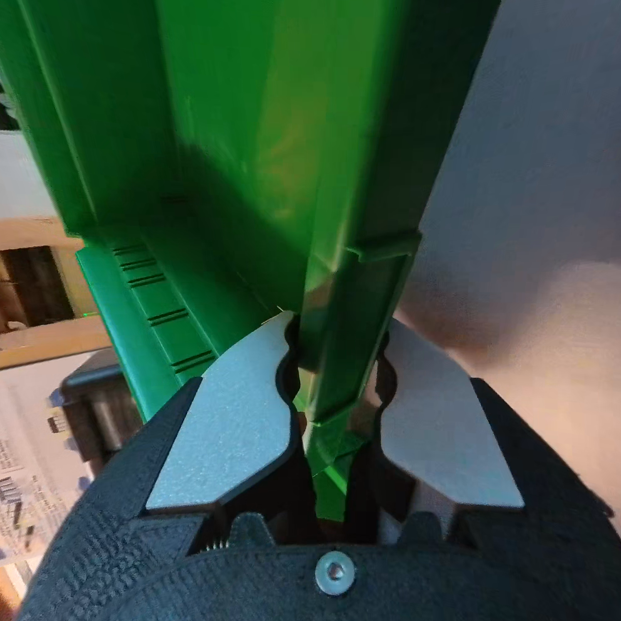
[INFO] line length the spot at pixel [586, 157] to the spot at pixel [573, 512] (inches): 4.3
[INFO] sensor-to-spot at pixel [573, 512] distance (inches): 2.1
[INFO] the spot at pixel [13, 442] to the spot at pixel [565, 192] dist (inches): 25.6
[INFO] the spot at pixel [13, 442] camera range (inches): 18.9
